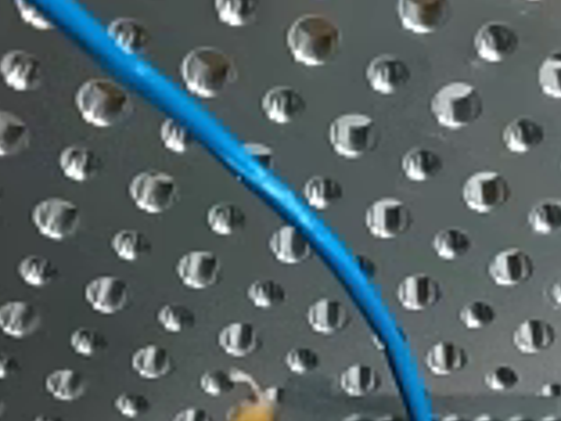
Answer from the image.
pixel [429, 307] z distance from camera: 225 mm
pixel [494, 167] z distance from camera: 204 mm
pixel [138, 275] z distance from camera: 225 mm
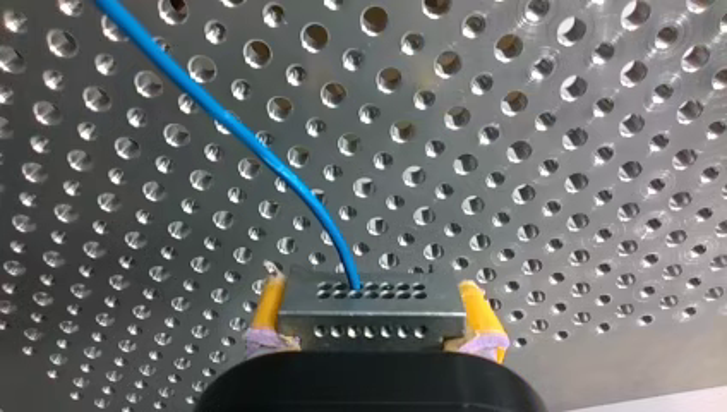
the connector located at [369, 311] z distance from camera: 112 mm
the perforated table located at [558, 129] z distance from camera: 188 mm
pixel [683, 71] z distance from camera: 175 mm
